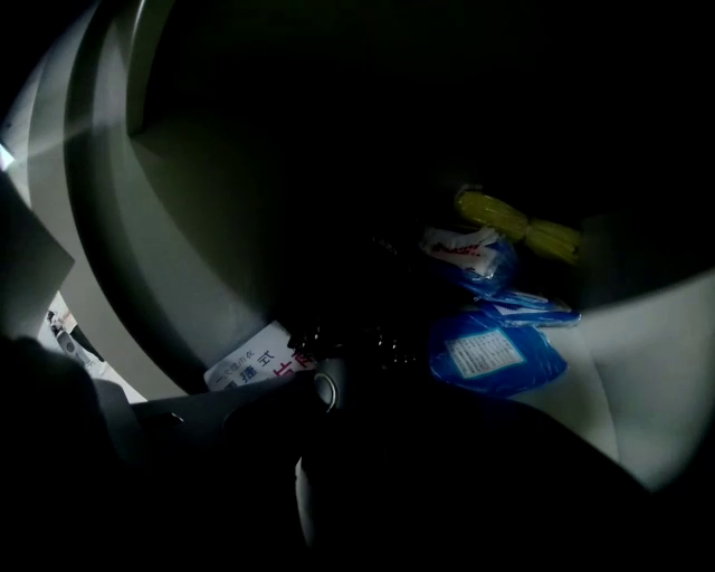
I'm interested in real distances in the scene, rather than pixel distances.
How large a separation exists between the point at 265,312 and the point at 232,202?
9.9cm

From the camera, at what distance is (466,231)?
4.89 inches

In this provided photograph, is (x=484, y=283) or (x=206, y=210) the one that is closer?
(x=206, y=210)

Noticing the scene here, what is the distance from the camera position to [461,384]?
9.1 cm

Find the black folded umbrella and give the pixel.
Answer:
(341,350)

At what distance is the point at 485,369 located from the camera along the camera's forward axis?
9.3 cm

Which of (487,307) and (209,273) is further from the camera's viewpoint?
(487,307)

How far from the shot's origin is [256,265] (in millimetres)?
131

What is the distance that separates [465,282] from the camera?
4.84 inches

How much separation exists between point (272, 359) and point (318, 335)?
0.159 feet

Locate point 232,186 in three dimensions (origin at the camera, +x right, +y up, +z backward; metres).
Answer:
(-0.090, 0.072, -0.096)

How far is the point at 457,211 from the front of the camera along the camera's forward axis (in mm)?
167

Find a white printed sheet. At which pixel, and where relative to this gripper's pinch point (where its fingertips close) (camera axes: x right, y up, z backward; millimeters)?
(251, 361), offset (-77, -8, -10)

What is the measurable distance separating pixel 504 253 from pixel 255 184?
0.209 m

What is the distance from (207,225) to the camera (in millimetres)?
88

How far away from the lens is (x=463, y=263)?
120 mm

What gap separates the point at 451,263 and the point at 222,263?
17.8 cm

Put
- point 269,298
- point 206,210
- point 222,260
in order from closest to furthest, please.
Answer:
point 206,210
point 222,260
point 269,298

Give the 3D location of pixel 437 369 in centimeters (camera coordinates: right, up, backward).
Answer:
(6.0, -6.3, -11.2)
